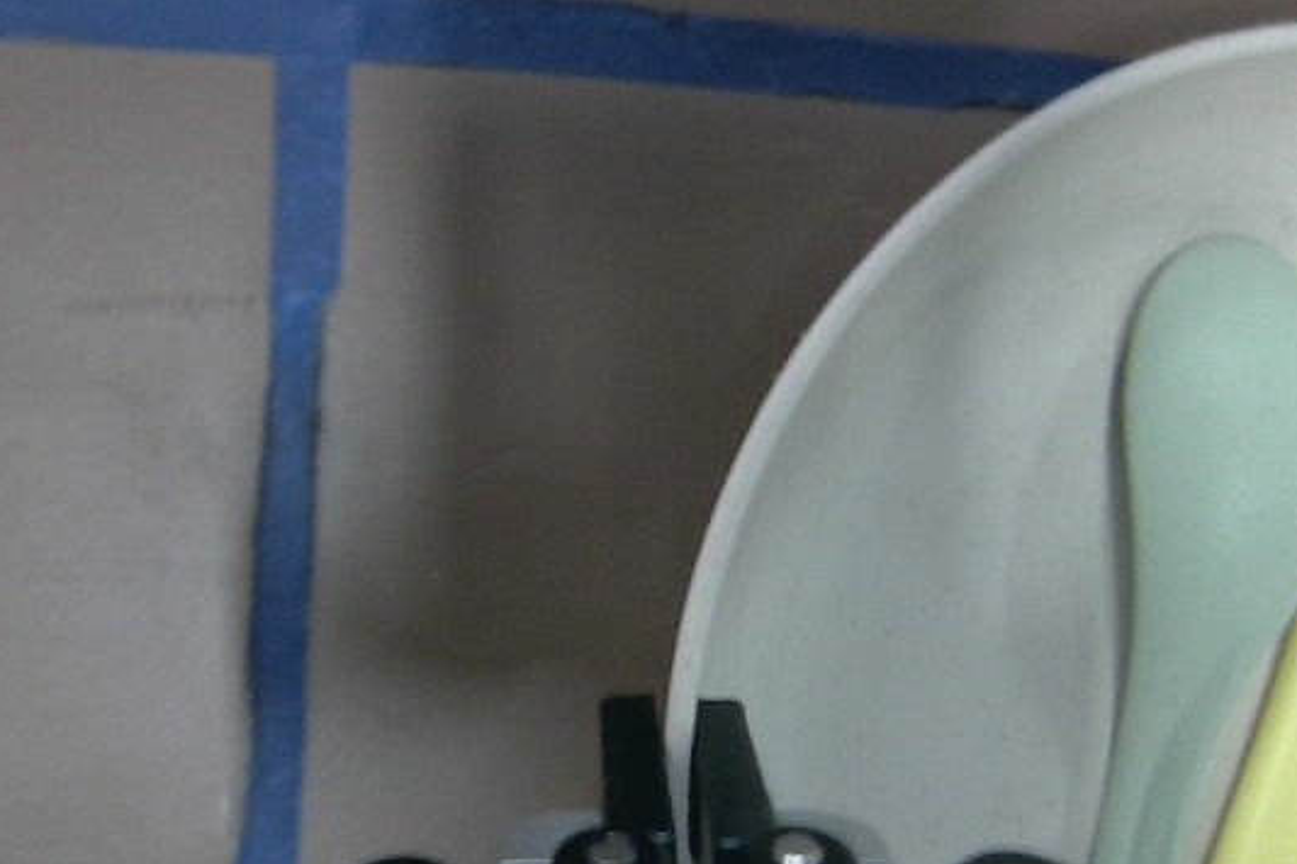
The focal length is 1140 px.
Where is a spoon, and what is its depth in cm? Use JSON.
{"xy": [1232, 400], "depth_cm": 16.6}
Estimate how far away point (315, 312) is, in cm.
16.6
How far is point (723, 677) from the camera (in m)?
0.158
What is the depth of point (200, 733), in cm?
17.3
